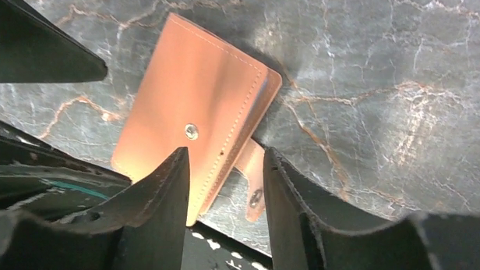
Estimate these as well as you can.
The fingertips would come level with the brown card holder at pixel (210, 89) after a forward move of 4 centimetres.
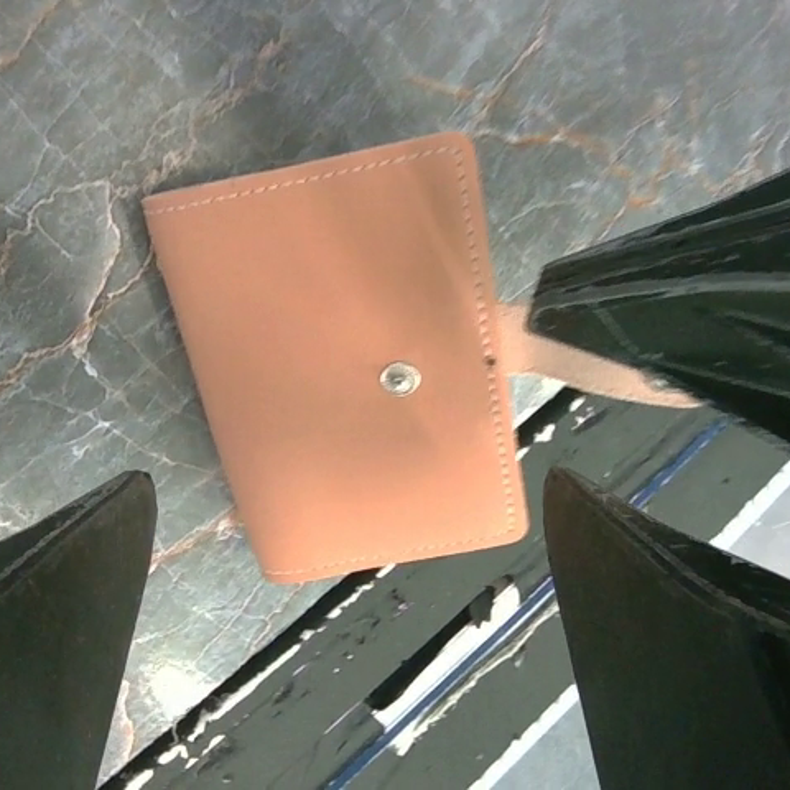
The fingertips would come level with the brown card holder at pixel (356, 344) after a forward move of 3 centimetres.
